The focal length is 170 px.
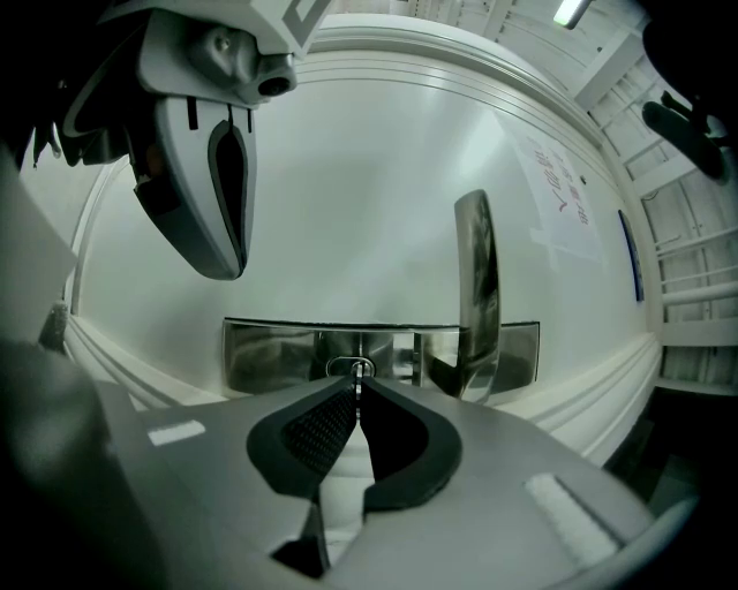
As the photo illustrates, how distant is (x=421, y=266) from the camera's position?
0.156 m

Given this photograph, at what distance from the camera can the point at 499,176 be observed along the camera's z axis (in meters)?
0.172

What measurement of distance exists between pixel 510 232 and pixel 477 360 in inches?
6.71

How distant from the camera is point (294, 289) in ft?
0.494

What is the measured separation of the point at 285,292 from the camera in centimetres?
15.0

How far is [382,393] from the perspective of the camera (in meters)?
0.086

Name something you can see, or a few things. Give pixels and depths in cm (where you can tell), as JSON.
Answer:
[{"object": "handle", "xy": [477, 288]}, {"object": "thin key", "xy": [358, 400]}, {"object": "metal lock plate", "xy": [272, 353], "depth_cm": 13.6}, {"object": "round keyhole", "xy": [351, 369], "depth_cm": 13.0}]

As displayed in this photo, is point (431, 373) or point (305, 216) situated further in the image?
point (305, 216)

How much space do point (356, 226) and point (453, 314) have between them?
4.82 inches

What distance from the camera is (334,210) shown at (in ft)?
0.526

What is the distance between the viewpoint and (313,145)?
0.555ft

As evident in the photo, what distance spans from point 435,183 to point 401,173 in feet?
0.126

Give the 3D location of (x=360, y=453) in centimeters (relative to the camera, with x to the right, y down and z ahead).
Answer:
(-0.4, 12.4, 10.6)

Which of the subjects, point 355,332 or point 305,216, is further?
point 305,216

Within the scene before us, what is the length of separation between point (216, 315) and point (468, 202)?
23.6cm

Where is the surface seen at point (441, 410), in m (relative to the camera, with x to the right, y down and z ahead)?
(0.034, 0.054, 0.067)

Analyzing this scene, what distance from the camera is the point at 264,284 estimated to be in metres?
0.150
